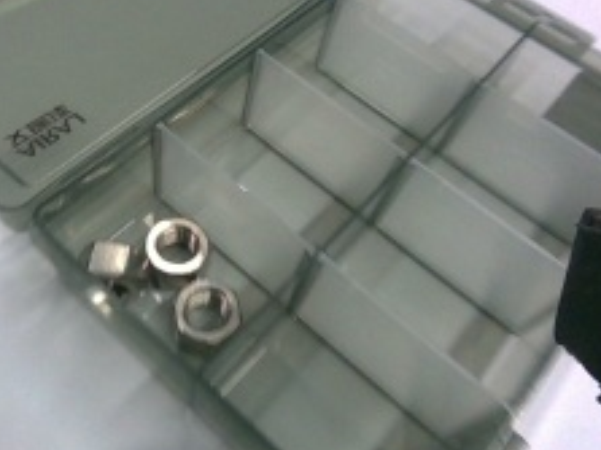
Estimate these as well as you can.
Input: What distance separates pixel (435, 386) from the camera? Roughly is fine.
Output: 17 cm
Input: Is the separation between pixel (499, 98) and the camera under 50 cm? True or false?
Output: true
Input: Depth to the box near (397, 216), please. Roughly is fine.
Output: 21 cm
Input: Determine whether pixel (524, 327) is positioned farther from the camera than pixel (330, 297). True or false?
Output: true
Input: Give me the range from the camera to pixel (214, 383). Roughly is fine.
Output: 18 cm
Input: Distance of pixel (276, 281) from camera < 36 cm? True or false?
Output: true
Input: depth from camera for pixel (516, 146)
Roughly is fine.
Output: 22 cm
